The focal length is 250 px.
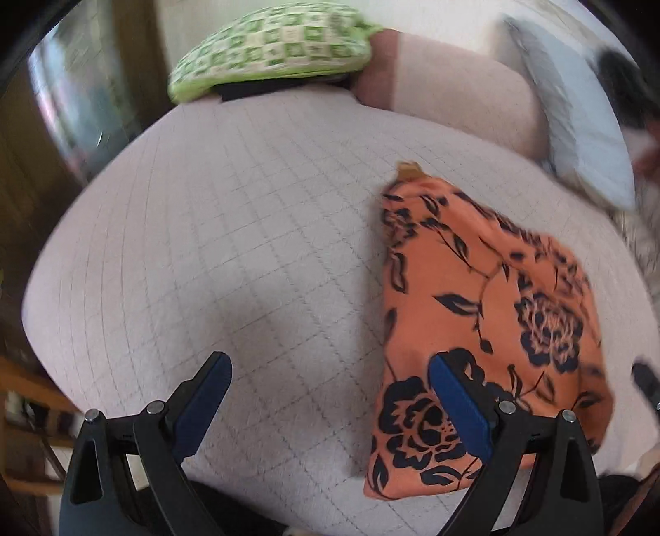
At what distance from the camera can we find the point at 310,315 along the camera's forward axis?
201 millimetres

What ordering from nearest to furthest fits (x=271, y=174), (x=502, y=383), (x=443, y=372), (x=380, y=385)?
(x=443, y=372)
(x=502, y=383)
(x=380, y=385)
(x=271, y=174)

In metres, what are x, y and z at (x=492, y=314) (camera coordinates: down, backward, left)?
(0.022, -0.144, -0.110)

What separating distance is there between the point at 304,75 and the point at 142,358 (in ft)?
2.024

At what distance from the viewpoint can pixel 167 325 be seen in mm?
194

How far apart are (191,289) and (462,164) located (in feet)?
1.402

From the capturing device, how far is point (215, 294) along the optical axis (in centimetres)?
20.9

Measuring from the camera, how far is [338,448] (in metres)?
0.148

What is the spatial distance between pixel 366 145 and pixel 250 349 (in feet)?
1.093

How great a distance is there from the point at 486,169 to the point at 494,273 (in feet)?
1.001

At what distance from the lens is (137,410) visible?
149 mm

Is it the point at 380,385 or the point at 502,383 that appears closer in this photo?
the point at 502,383

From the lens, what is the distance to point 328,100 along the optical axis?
47.2 centimetres

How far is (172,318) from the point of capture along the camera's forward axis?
0.648 ft

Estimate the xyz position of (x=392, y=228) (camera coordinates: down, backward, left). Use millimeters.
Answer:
(-44, -198, -52)

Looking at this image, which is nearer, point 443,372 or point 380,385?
point 443,372

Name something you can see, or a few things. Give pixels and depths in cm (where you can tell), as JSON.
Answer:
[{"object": "pale quilted bed", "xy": [231, 255], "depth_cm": 23.2}, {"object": "light blue pillow", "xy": [577, 132]}, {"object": "pink bolster", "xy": [449, 99], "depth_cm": 41.7}, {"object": "green checked cushion", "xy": [272, 45]}]

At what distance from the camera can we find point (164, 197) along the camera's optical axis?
28.7cm
